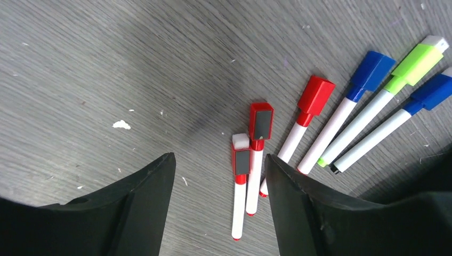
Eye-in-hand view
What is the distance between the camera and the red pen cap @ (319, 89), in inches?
It's 5.8 in away.
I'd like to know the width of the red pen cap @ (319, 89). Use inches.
Around 0.6 in, I'd say.
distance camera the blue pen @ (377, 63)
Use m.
It's roughly 0.144 m from the lens.
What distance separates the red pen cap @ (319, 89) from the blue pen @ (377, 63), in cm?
Around 4.0 cm.
